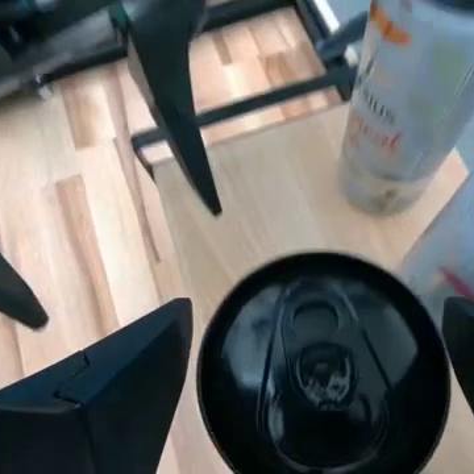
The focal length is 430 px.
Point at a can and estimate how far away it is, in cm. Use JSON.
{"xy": [441, 44], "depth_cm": 13.7}
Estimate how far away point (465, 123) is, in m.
0.186
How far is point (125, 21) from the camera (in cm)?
15.0
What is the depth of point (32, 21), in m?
0.146
